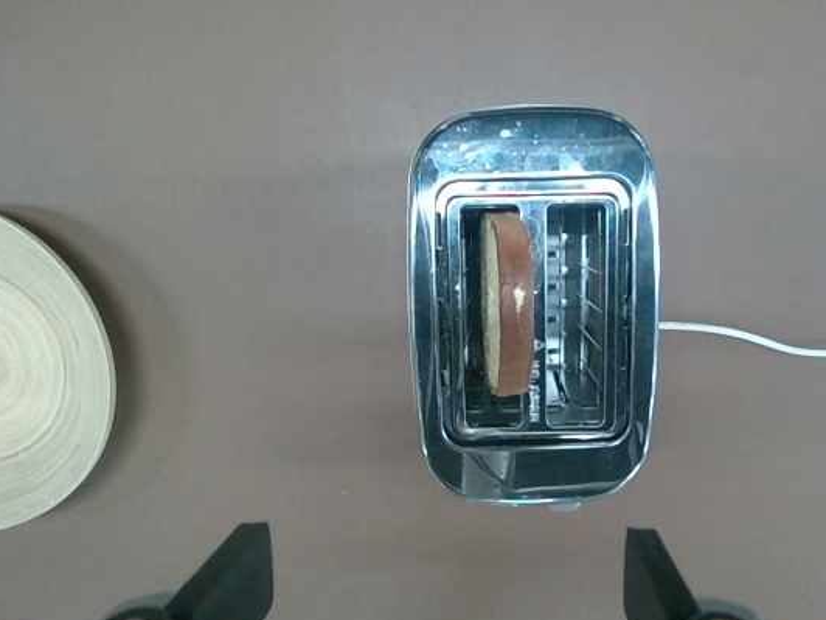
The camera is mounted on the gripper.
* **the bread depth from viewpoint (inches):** 12.6
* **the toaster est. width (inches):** 6.1
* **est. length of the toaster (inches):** 9.8
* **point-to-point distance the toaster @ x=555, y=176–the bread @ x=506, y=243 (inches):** 2.6
